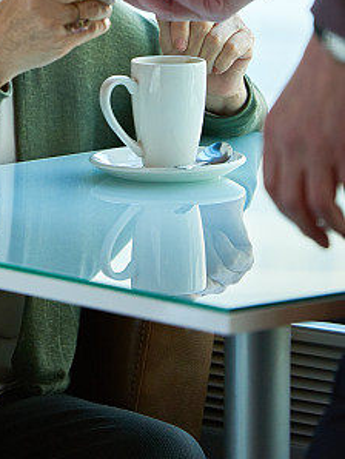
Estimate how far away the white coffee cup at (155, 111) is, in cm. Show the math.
Endpoints: (153, 56), (153, 168)
True size ≈ 10.7 cm
Apparent size = 168 − 56 = 112 px
Focal length ≈ 3290 px
Depth = focal length × true size ÷ apparent size = 3290 × 10.7 ÷ 112 = 314.3 cm
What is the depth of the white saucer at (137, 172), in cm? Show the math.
Endpoints: (92, 165), (246, 158)
True size ≈ 14.6 cm
Apparent size = √((246 − 92)² + (165 − 158)²) = 154 px
Depth = focal length × true size ÷ apparent size = 3290 × 14.6 ÷ 154 = 311.9 cm
